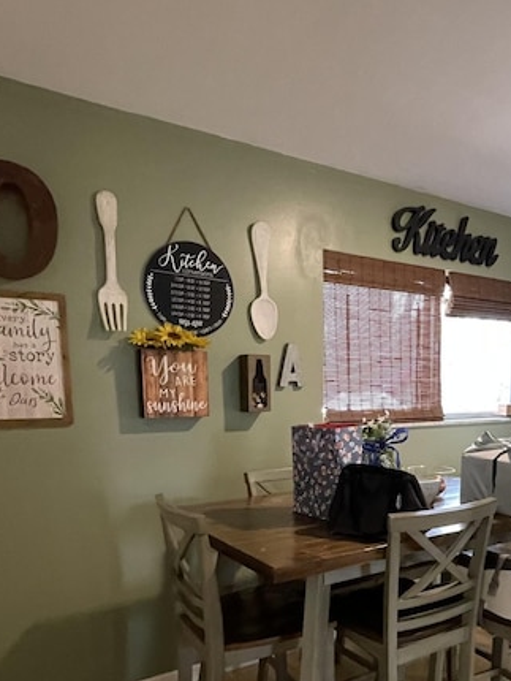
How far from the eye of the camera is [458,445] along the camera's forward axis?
3.26m

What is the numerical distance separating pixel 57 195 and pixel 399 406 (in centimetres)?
191

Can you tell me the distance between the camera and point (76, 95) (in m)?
2.43

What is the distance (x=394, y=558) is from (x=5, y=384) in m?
1.55

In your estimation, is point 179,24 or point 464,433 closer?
point 179,24

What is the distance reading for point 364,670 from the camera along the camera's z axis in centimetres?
220

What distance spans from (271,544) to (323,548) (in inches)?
6.3

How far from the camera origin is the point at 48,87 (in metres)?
2.38

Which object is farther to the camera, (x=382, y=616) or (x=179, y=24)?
(x=179, y=24)

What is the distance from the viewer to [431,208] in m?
3.26

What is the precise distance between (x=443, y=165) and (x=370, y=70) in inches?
36.5

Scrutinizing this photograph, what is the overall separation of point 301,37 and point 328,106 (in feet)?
1.41

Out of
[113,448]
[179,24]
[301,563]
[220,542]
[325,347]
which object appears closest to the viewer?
[301,563]

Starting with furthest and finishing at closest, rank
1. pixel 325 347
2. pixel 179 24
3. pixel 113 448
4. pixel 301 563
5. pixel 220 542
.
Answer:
pixel 325 347, pixel 113 448, pixel 179 24, pixel 220 542, pixel 301 563

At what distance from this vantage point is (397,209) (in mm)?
3163

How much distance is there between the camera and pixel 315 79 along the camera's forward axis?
2.21 meters

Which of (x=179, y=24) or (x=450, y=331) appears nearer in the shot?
(x=179, y=24)

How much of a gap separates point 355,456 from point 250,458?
0.95 metres

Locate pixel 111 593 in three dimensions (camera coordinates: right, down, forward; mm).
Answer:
(-600, 1068, 2240)

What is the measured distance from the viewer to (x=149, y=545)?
2330 millimetres

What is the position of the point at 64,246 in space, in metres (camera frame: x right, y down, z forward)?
(-0.69, -0.30, 2.35)

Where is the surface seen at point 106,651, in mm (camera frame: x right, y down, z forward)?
(-625, 1309, 2188)

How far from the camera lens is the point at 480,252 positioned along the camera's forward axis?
3.43 metres
